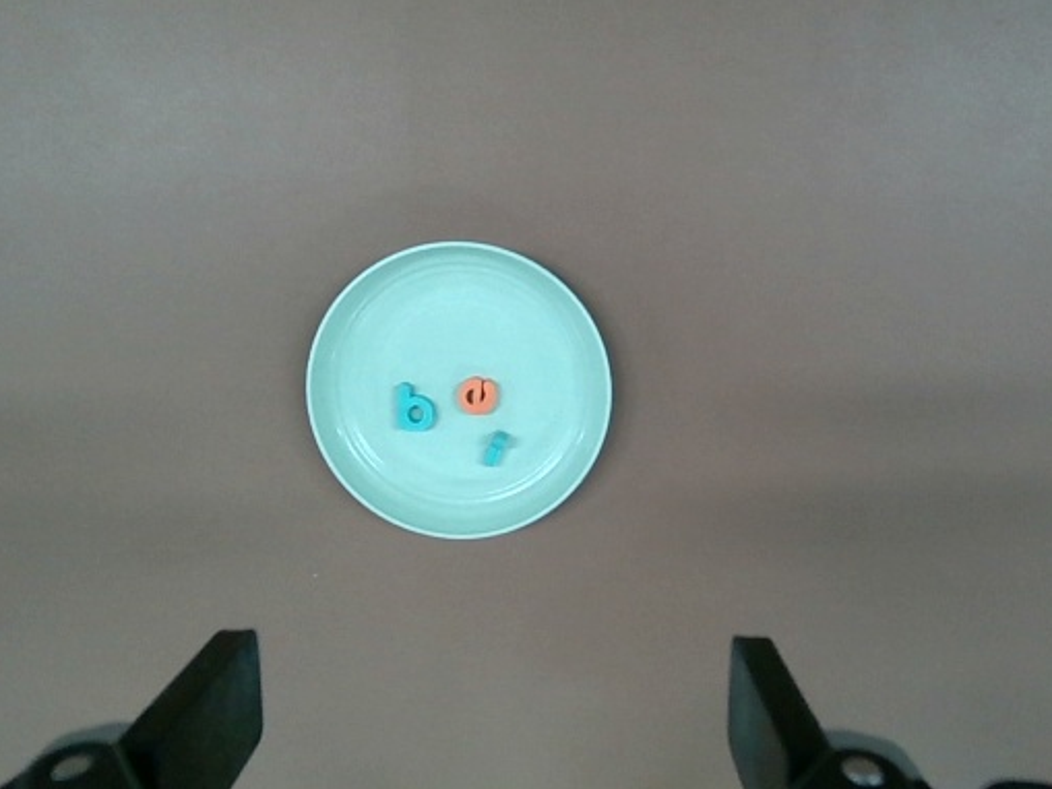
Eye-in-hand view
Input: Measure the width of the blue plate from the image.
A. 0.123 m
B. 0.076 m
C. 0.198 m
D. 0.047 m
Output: C
